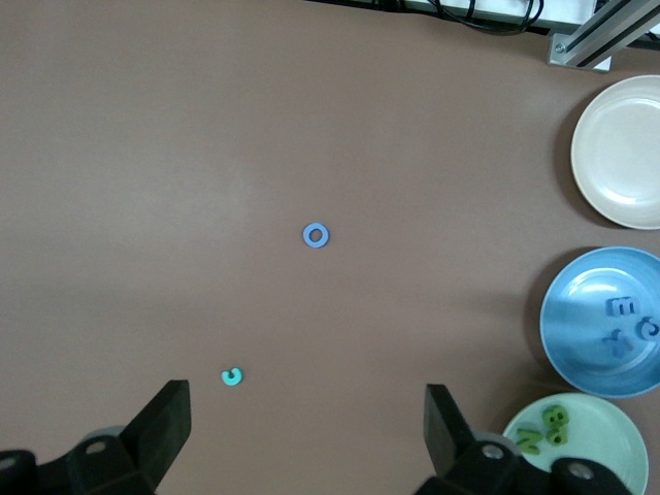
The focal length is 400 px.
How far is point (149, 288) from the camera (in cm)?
54.3
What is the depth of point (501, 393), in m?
0.539
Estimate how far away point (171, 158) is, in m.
0.541
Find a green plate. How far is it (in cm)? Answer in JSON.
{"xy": [603, 435], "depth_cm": 53.3}
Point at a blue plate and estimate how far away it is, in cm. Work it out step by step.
Pixel: (601, 303)
Opposite edges: (600, 249), (600, 395)
Apparent span = 395 − 249 = 146 px
Real span ≈ 19.2 cm
Depth = focal length × real span ÷ apparent span = 400 × 19.2 ÷ 146 = 52.6 cm
